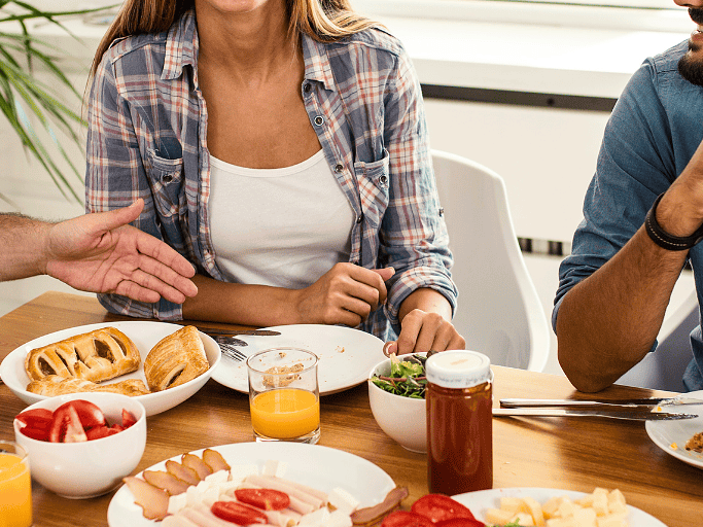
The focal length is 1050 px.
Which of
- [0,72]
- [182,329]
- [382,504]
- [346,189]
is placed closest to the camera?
[382,504]

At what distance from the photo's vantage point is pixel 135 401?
123 centimetres

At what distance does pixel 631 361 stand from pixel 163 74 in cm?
98

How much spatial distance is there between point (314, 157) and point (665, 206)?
0.71 metres

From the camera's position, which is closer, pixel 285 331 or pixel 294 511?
pixel 294 511

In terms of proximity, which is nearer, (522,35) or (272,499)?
(272,499)

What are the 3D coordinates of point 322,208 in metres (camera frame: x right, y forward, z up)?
(-0.05, 1.92, 0.10)

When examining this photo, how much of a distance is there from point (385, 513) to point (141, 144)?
1.03 meters

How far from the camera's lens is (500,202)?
209 cm

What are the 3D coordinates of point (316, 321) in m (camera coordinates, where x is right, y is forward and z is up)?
(-0.05, 1.65, -0.09)

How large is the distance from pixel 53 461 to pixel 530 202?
72.1 inches

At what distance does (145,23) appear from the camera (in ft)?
6.45

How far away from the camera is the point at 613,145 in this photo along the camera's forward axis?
166 cm

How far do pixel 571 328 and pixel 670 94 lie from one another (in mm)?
422

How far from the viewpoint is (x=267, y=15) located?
6.39ft

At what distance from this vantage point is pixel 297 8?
1961 millimetres

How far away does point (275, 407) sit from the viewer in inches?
49.2

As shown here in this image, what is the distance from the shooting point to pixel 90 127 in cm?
188

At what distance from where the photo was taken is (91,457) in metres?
1.13

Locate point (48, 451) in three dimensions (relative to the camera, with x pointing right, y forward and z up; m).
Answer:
(-0.32, 1.12, -0.20)

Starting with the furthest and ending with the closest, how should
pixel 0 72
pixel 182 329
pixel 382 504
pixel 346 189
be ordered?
pixel 0 72, pixel 346 189, pixel 182 329, pixel 382 504

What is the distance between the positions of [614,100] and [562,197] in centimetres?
29

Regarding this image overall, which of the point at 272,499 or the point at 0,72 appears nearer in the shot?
the point at 272,499
